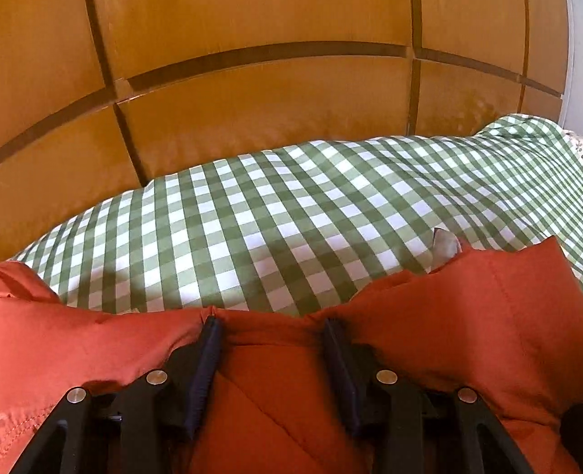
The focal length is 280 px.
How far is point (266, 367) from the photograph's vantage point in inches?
3.79

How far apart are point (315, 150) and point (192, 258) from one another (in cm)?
18.6

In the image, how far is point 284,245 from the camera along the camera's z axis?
0.211 m

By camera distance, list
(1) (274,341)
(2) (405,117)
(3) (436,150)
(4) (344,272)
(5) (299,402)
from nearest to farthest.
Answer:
(5) (299,402)
(1) (274,341)
(4) (344,272)
(3) (436,150)
(2) (405,117)

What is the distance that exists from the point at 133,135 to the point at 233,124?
11.4cm

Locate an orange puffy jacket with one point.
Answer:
(499, 317)

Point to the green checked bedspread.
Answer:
(272, 207)

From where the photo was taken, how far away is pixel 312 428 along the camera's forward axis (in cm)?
7.1

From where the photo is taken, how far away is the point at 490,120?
0.449 meters

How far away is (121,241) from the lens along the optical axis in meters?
0.231

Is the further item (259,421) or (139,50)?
(139,50)

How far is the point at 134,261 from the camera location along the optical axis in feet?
0.690

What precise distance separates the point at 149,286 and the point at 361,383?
174mm

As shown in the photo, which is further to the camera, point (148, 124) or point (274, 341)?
point (148, 124)

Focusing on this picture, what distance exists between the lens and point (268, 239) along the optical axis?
217 millimetres

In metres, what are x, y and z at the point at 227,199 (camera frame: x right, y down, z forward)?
(-0.059, -0.036, 0.258)

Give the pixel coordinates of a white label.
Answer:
(445, 244)

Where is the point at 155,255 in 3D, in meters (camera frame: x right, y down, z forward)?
(-0.112, 0.014, 0.213)

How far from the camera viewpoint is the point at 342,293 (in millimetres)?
178

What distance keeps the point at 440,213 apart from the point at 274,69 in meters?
0.227
